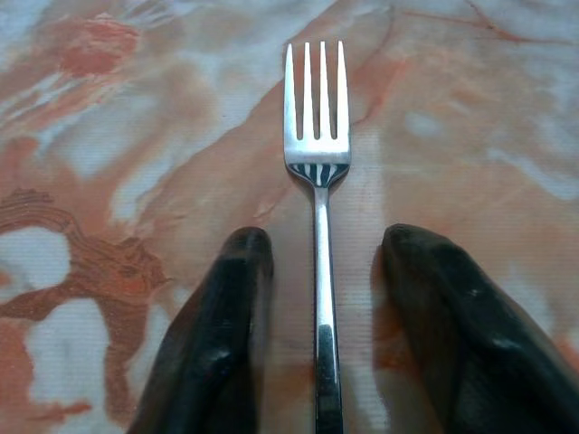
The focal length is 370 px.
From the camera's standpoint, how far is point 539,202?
0.386 ft

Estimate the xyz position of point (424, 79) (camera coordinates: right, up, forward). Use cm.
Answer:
(5.6, 5.4, 14.9)

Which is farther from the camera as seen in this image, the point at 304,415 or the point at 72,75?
the point at 72,75

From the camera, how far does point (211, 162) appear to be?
0.131 metres

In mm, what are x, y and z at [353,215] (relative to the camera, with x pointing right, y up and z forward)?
(21, -1, 117)

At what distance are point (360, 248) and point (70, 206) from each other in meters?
0.098

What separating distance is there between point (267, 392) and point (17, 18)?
213 millimetres

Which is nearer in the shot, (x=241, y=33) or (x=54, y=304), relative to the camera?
(x=54, y=304)

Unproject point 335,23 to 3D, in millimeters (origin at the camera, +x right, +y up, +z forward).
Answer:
(22, 87, 169)

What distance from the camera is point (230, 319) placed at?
0.068m

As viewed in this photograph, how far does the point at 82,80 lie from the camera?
15.7cm

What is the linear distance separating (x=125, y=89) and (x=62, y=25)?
0.063m

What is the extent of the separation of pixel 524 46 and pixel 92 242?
0.189 metres

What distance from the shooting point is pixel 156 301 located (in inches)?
4.18

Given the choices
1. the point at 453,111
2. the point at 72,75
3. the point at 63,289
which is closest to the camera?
the point at 63,289

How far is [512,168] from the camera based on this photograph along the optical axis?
125 millimetres

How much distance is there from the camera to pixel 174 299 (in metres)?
0.106

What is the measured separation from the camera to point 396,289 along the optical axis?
0.323 feet

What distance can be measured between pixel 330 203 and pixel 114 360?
7.7cm

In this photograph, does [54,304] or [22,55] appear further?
[22,55]

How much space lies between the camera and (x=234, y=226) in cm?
11.7

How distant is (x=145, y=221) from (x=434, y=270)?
89 millimetres

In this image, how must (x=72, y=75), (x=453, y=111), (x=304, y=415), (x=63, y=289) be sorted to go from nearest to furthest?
(x=304, y=415)
(x=63, y=289)
(x=453, y=111)
(x=72, y=75)
